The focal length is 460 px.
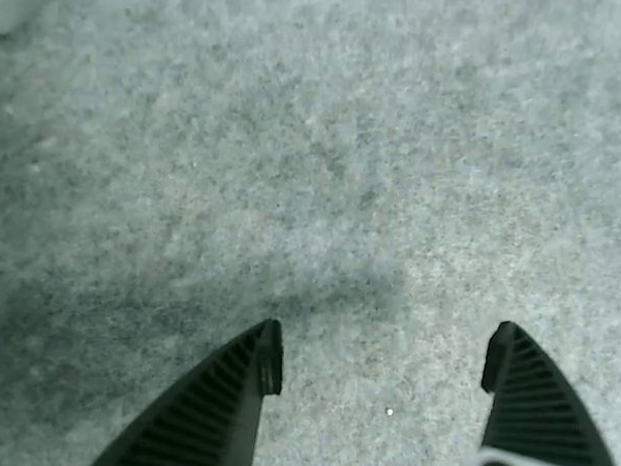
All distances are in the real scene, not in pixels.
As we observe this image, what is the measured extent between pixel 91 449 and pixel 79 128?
0.101 metres

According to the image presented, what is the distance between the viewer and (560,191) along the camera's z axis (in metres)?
0.159

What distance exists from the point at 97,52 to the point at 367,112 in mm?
91

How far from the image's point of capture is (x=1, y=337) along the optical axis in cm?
14.8

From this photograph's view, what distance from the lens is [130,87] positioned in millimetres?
155

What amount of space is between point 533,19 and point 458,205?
0.242 ft

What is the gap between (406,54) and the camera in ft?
0.527

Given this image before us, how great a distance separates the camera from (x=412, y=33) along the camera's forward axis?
0.162 metres

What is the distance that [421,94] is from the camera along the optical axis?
15.9cm

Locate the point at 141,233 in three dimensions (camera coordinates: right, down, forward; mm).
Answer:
(-54, 0, 150)

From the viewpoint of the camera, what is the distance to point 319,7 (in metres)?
0.161

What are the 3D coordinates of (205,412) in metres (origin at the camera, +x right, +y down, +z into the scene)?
(-0.020, 0.035, 0.091)

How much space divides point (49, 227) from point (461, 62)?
146 millimetres

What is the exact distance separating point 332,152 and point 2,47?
0.112 meters

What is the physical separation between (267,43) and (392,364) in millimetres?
115

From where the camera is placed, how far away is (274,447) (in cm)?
15.0

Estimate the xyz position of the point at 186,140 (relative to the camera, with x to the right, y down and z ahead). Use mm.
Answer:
(-40, -30, 154)

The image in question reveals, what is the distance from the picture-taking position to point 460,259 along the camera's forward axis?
0.508ft
